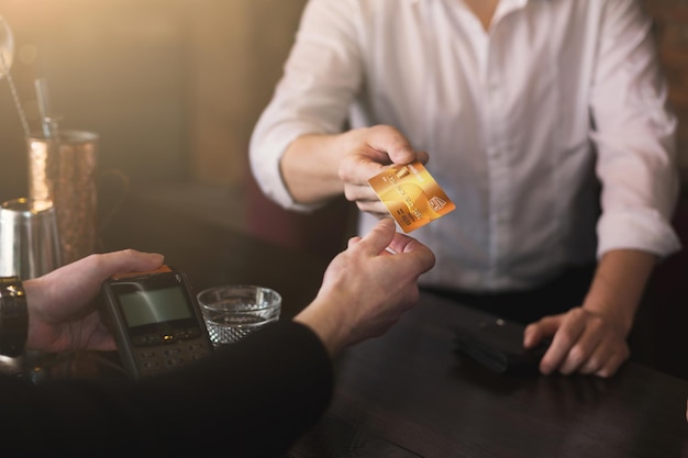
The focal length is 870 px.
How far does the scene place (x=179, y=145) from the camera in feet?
15.7

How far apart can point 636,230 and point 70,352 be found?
96 centimetres

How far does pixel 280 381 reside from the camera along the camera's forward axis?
0.76 metres

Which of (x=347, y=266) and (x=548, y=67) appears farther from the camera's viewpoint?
(x=548, y=67)

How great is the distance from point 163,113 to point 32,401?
4123 mm

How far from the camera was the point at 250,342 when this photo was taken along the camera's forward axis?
0.78m

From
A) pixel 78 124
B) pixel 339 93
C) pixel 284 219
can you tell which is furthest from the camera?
pixel 78 124

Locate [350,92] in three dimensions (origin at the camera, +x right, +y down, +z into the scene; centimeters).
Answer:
(1, -27, 174)

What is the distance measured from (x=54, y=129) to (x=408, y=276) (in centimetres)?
64

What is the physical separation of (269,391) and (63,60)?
3.82 m

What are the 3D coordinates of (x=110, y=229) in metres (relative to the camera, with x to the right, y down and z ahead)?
(-0.43, 0.00, 1.58)

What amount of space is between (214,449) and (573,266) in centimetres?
127

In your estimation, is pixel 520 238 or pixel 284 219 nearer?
pixel 520 238

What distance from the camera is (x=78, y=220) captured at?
128cm

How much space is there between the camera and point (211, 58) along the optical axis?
183 inches

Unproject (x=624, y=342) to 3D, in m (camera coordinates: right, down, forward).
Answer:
(0.41, 0.16, 1.26)

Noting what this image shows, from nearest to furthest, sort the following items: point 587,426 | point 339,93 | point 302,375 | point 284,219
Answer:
point 302,375 → point 587,426 → point 339,93 → point 284,219

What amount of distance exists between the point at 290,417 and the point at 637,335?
1.57m

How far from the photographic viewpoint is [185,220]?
5.78 ft

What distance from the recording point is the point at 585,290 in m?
1.84

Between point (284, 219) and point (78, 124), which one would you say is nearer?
point (284, 219)

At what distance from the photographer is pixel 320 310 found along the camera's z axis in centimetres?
84

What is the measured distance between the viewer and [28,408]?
2.26 ft
